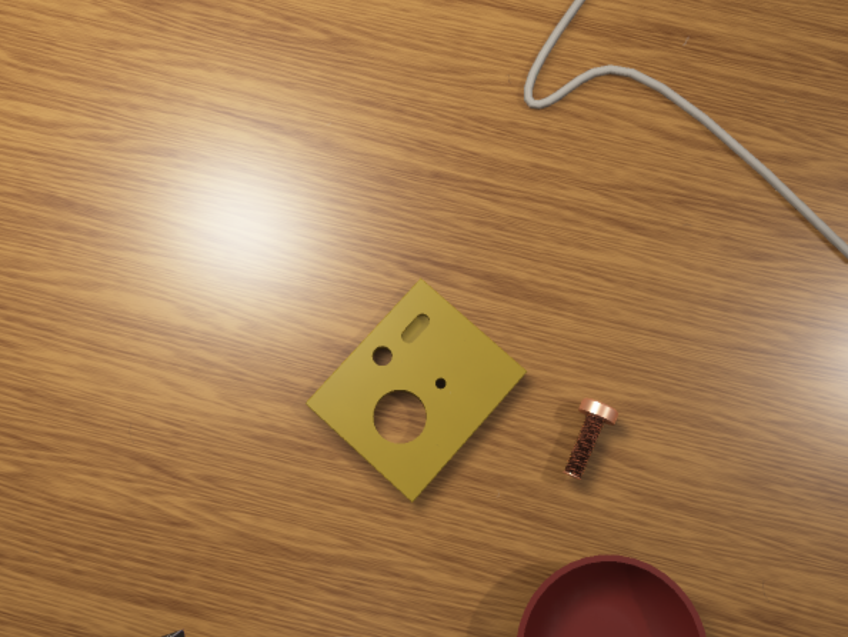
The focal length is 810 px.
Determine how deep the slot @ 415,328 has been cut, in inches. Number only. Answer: 0.2
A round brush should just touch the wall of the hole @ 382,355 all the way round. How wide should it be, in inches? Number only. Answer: 0.4
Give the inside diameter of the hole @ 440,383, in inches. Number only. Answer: 0.2
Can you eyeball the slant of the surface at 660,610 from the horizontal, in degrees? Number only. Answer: 47
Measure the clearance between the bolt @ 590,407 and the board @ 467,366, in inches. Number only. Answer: 1.2
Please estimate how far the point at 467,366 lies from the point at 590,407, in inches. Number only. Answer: 2.5
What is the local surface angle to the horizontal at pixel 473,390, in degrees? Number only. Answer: 0
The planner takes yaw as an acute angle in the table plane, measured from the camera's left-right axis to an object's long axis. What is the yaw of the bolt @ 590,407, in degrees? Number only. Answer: 65
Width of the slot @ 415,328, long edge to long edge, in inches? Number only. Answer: 0.3
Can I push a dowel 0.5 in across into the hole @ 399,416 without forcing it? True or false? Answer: true
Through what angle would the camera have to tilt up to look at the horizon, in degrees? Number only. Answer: 79
